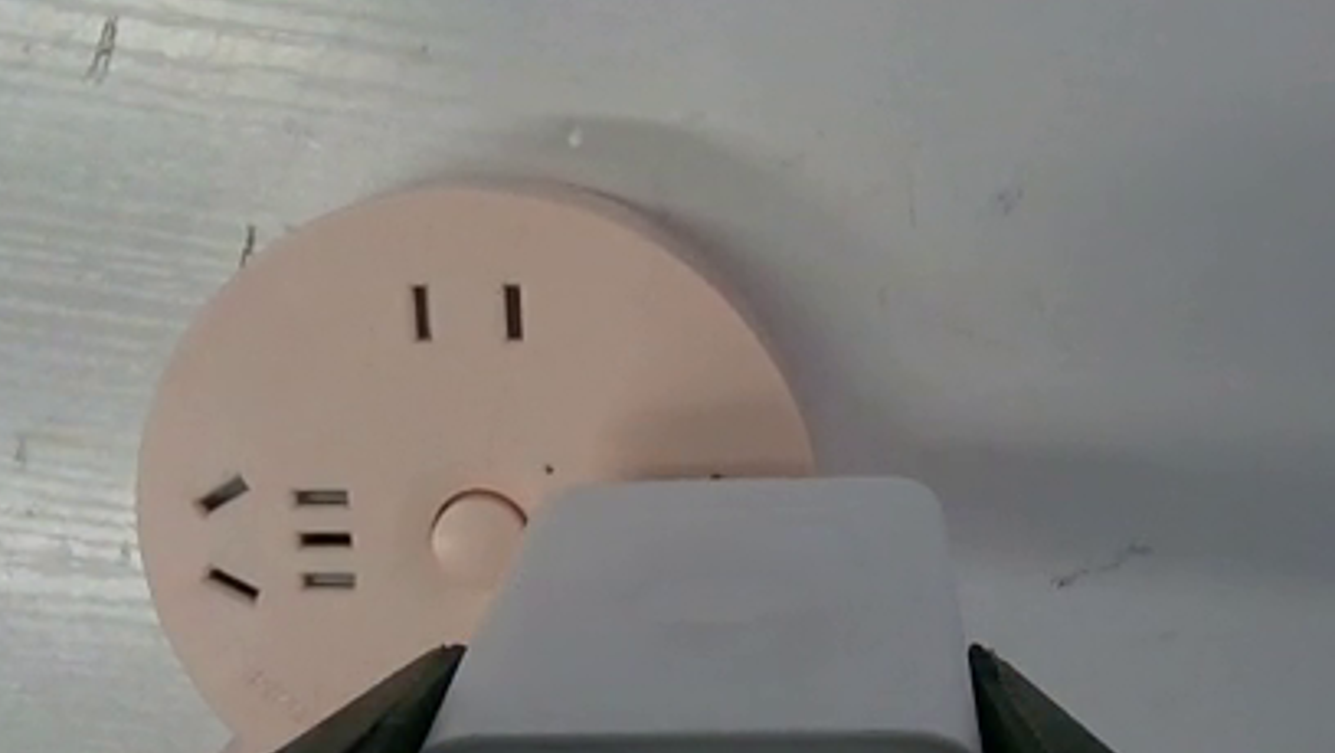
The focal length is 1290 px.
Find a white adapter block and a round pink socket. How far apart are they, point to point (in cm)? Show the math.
White adapter block: pixel (701, 725), depth ≈ 11.5 cm
Round pink socket: pixel (341, 446), depth ≈ 18.3 cm
Difference across the image ≈ 6.1 cm
Depth difference = 18.3 - 11.5 = 6.8 cm
Straight-line distance = sqrt(difference across the image^2 + depth difference^2) = sqrt(6.1^2 + 6.8^2) = 9.1 cm
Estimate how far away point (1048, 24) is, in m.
0.196
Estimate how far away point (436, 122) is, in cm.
19.7
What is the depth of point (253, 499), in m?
0.185
